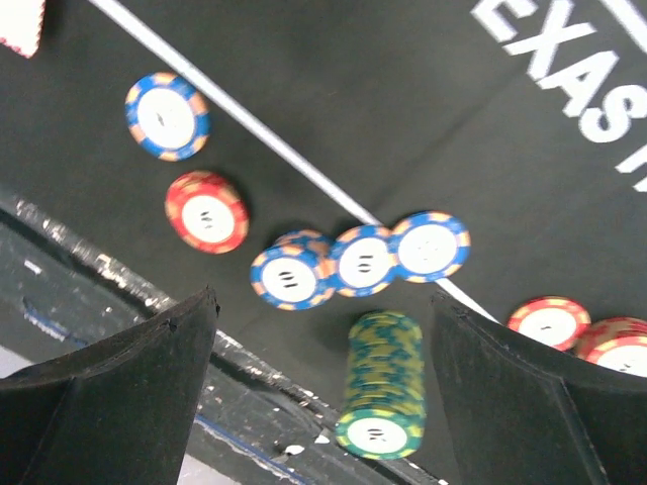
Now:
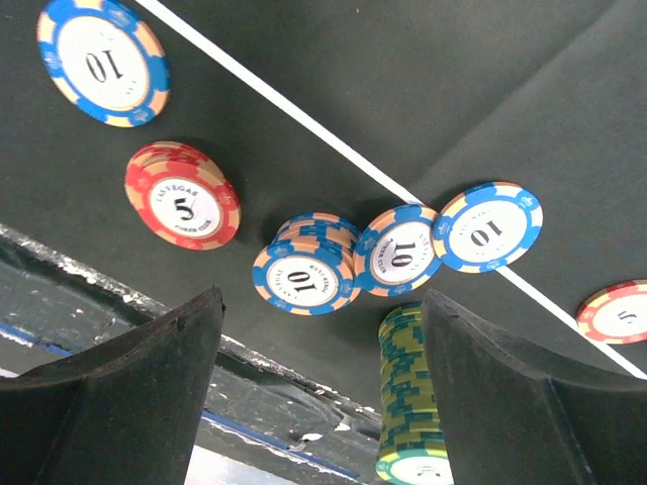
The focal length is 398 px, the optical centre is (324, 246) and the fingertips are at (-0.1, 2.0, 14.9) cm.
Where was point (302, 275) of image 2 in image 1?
[289, 274]
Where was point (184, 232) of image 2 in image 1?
[204, 238]
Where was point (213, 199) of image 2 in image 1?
[229, 212]
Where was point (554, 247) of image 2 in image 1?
[480, 265]
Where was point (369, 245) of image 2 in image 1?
[338, 252]
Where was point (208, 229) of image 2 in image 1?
[223, 236]
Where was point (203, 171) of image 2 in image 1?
[225, 191]
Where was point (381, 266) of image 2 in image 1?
[348, 271]
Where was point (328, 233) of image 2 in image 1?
[310, 243]
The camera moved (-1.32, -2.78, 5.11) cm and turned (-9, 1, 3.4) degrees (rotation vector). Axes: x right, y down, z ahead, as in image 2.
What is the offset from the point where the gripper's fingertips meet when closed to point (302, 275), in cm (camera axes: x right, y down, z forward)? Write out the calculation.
Same point in image 1: (289, 274)
Lens distortion: small
Corrected for the turn = (289, 274) rotated by (9, -1, -3.4) degrees = (282, 214)
Parallax in y = 214 - 275 = -61 px
Pixels from centre = 214 - 246 = -32 px
Depth = (focal length * move down - pixels from centre * move ahead) / parallax = (398 * (-2.78) - (-32) * 5.11) / (-61) = (-1106.44 - (-163.52)) / (-61) = -942.92 / (-61) = 15.5 cm
Right of the camera = (x - centre x) * depth / focal length = (302 - 324) * 15.5 / 398 = -0.9 cm
Down from the camera = (y - centre y) * depth / focal length = (275 - 246) * 15.5 / 398 = 1.1 cm
Offset = (right, down, depth) - fingertips = (-0.9, 1.1, 15.5) - (-0.1, 2.0, 14.9) = (-0.8, -0.9, 0.6) cm
Would closing now pinch that exact spot? maybe
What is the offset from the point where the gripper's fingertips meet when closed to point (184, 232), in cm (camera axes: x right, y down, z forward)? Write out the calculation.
Same point in image 1: (204, 238)
Lens distortion: small
Corrected for the turn = (204, 238) rotated by (9, -1, -3.4) degrees = (192, 182)
Parallax in y = 182 - 232 = -50 px
Pixels from centre = 182 - 246 = -64 px
Depth = (focal length * move down - pixels from centre * move ahead) / parallax = (398 * (-2.78) - (-64) * 5.11) / (-50) = (-1106.44 - (-327.04)) / (-50) = -779.4 / (-50) = 15.6 cm
Right of the camera = (x - centre x) * depth / focal length = (184 - 324) * 15.6 / 398 = -5.5 cm
Down from the camera = (y - centre y) * depth / focal length = (232 - 246) * 15.6 / 398 = -0.5 cm
Offset = (right, down, depth) - fingertips = (-5.5, -0.5, 15.6) - (-0.1, 2.0, 14.9) = (-5.4, -2.5, 0.7) cm
Would closing now pinch that exact spot? no
